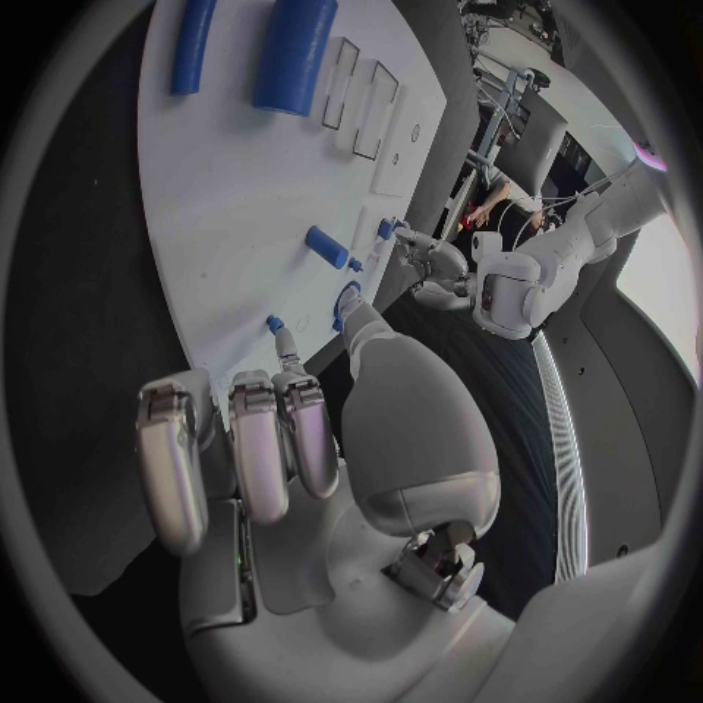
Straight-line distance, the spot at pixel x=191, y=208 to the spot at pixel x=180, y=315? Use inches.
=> The Euclidean distance from the spot at pixel x=191, y=208 to the spot at pixel x=180, y=315 measures 2in.
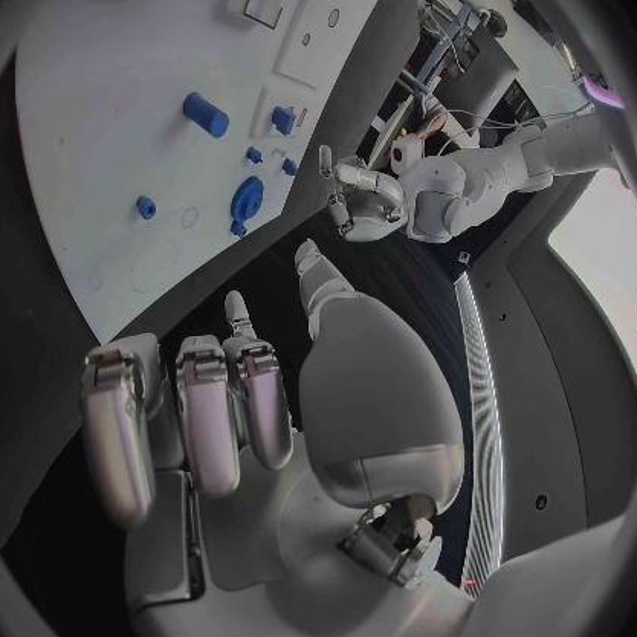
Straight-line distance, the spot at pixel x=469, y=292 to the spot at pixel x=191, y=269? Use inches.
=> The Euclidean distance from the spot at pixel x=469, y=292 to the spot at pixel x=191, y=269 measures 114in.
